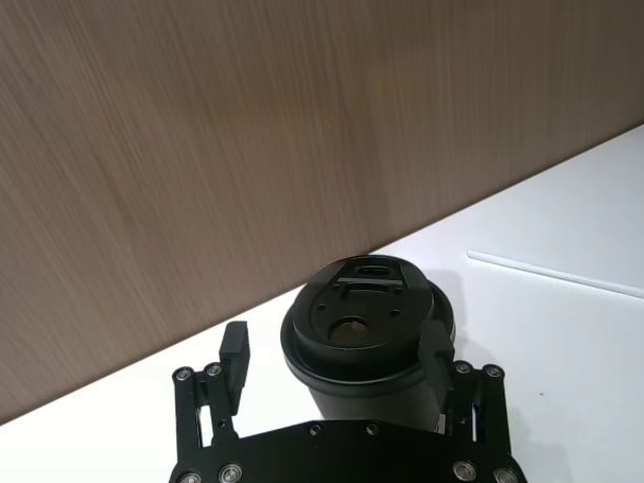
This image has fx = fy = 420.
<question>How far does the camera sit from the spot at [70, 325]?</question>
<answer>0.339 metres or so.</answer>
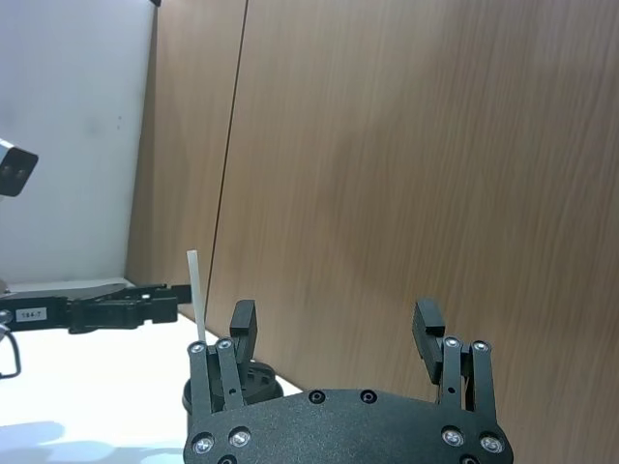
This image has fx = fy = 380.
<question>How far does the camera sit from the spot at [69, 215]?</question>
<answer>0.799 metres or so.</answer>
